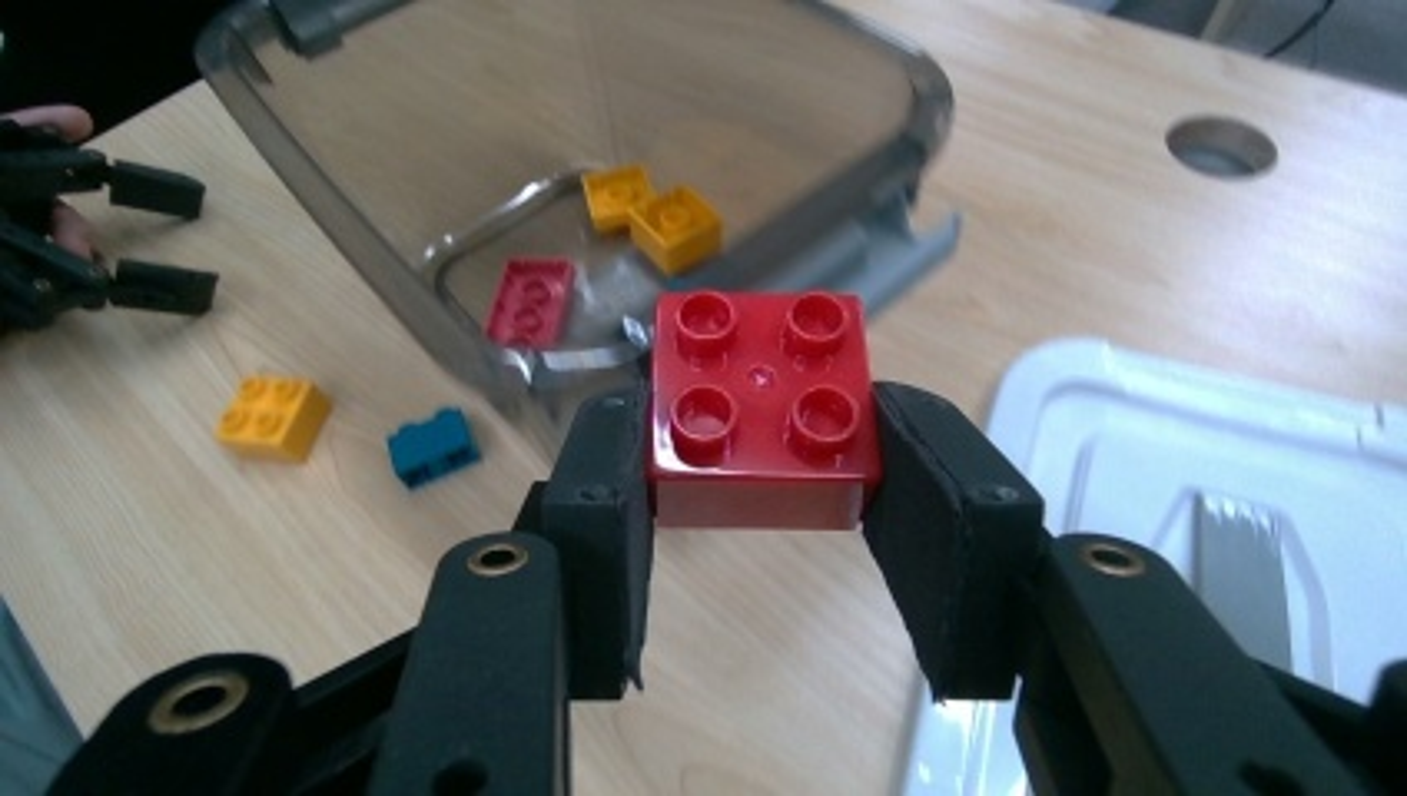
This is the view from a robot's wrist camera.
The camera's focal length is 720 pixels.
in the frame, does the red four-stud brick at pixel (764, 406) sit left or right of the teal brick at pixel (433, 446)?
right
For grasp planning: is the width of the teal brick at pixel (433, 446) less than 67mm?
yes
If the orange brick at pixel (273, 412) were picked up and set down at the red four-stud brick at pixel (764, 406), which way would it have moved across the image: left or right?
right
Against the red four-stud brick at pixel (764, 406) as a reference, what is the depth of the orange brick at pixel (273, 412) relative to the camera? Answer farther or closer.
farther
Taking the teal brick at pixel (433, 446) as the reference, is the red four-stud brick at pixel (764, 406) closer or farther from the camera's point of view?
closer
